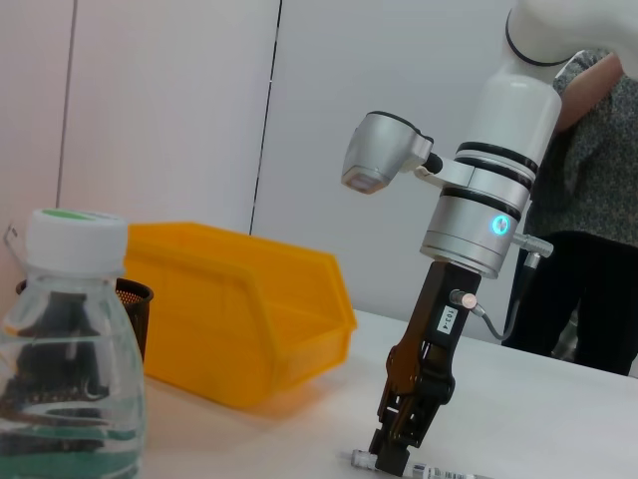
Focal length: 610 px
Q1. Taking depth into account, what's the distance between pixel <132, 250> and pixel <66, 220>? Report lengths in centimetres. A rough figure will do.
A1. distance from pixel <132, 250> to pixel <66, 220> is roughly 33 centimetres

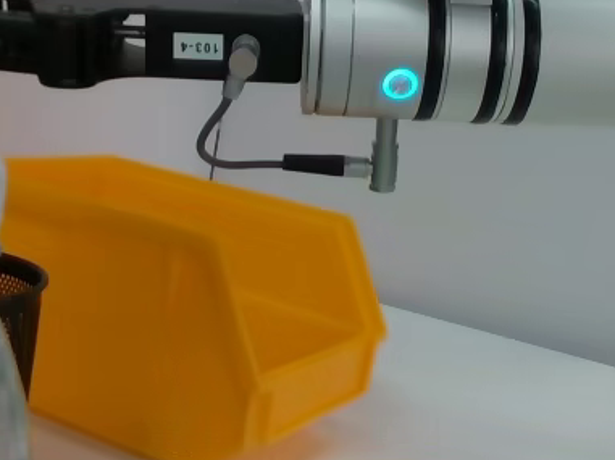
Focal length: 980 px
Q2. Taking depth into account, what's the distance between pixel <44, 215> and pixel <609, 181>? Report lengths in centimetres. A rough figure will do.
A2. distance from pixel <44, 215> to pixel <609, 181> is roughly 51 centimetres

